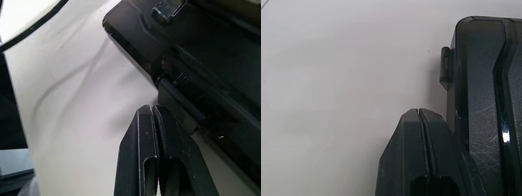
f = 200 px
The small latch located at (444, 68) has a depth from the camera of 0.111 m.
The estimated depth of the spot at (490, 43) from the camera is 0.107 m.
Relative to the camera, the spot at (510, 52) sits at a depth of 0.105 m.
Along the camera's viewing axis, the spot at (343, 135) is 0.110 m out.
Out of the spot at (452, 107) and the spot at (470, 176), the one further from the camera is the spot at (452, 107).
